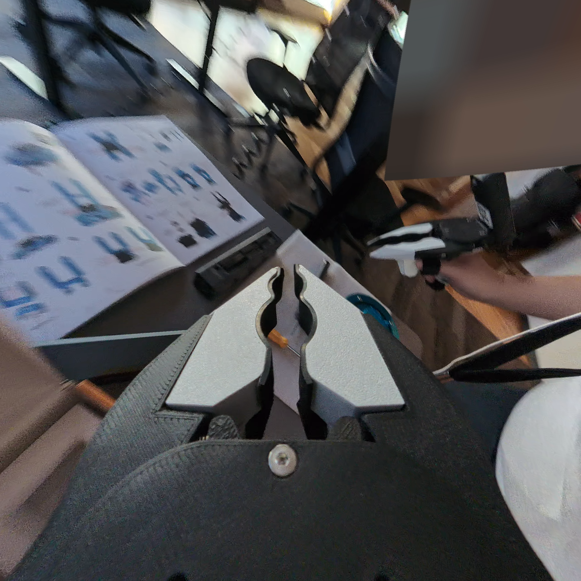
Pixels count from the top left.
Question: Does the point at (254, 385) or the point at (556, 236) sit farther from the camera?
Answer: the point at (556, 236)

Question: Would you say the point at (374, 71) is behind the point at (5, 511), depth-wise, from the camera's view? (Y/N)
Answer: Y

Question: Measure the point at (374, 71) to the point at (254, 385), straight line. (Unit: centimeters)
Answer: ~116.6 centimetres

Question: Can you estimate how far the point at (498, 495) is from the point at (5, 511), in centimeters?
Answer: ~26.6 centimetres

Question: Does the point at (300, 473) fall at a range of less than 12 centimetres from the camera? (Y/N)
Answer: Y

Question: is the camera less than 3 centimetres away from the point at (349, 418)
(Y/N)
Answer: N

